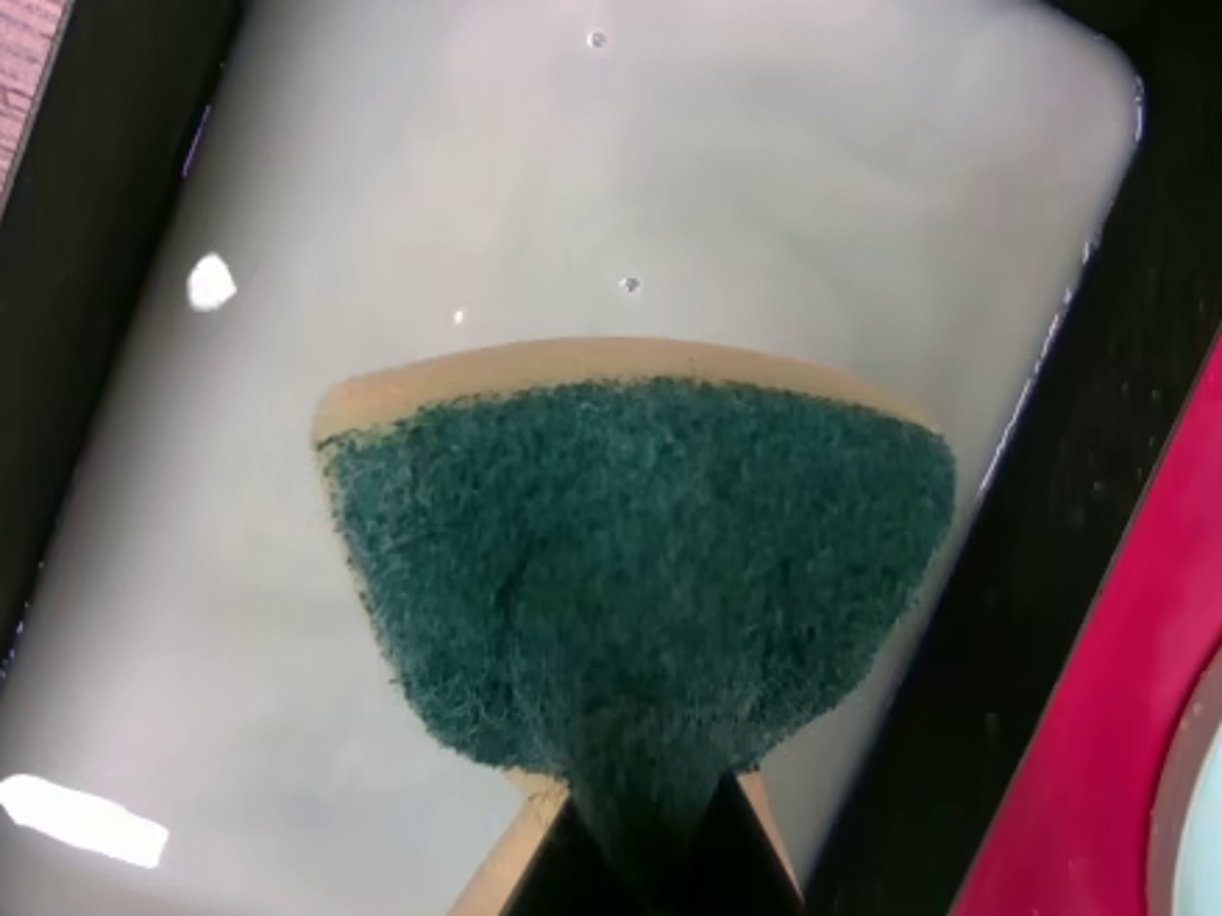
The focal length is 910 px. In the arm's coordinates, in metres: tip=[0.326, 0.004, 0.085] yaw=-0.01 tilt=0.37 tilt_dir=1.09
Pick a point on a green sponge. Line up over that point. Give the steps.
Green sponge: at (644, 513)
Spot straight below the gripper: (652, 824)
Error right in the image ≈ -0.001 m
Error up in the image ≈ 0.033 m
Image right, in the arm's axes = (cos(yaw), sin(yaw)) = (cos(-0.01), sin(-0.01)) = (1.000, -0.010)
Image up, in the arm's axes = (-sin(yaw), cos(yaw)) = (0.010, 1.000)
Move = error right × image right + error up × image up = -0.001 × (1.000, -0.010) + 0.033 × (0.010, 1.000) = (-0.001, 0.033) m
New position = tip + move = (0.326, 0.004) + (-0.001, 0.033) = (0.325, 0.037) m
Distance to move = √((-0.001)² + 0.033²) = 0.033 m
Lined up to begin with (within 0.02 m)? 0.033 ≥ 0.02, so no
